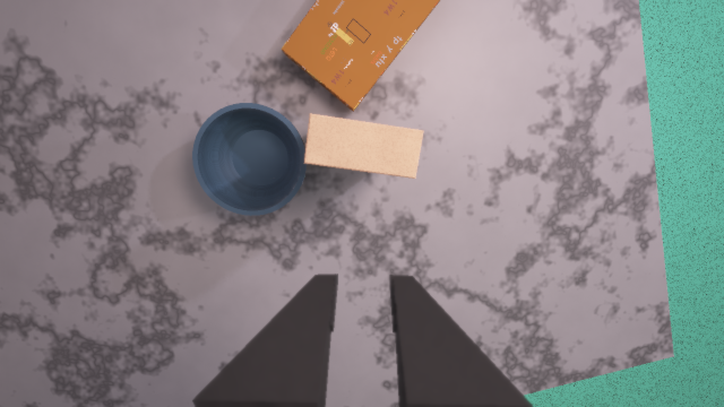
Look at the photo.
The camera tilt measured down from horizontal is 79 deg.
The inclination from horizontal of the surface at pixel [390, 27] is 0 deg.
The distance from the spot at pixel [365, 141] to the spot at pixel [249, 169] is 0.191m.
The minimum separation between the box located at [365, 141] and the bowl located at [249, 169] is 0.011m.
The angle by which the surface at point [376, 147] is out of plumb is 90 deg.
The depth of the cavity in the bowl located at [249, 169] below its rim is 0.040m.
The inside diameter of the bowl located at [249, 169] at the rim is 0.094m.
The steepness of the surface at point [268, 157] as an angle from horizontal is 0 deg.
